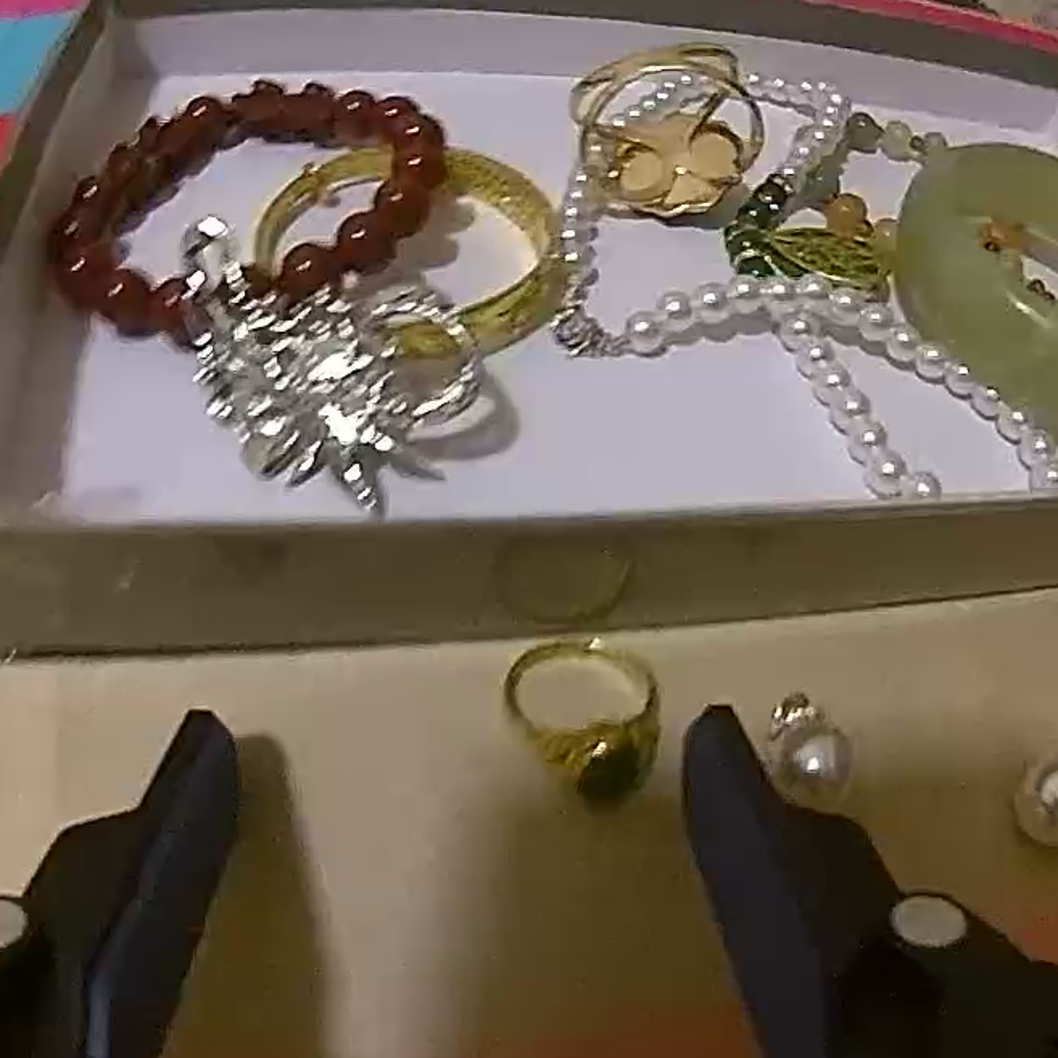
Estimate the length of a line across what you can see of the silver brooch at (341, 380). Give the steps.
Real size: about 4.6 cm
Endpoints: (196, 335), (459, 418)
Size in the image = sqrt((459 - 196)^2 + (418 - 335)^2) = 276 px
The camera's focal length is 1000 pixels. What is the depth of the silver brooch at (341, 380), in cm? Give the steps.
Depth = focal length * real size / size in the image = 1000 * 4.6 / 276 = 16.7 cm
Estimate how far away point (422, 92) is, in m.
0.234
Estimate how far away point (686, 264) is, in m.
0.200
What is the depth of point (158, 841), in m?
0.088
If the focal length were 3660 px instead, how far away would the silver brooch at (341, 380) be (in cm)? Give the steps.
Depth = focal length * real size / size in the image = 3660 * 4.6 / 276 = 61.0 cm
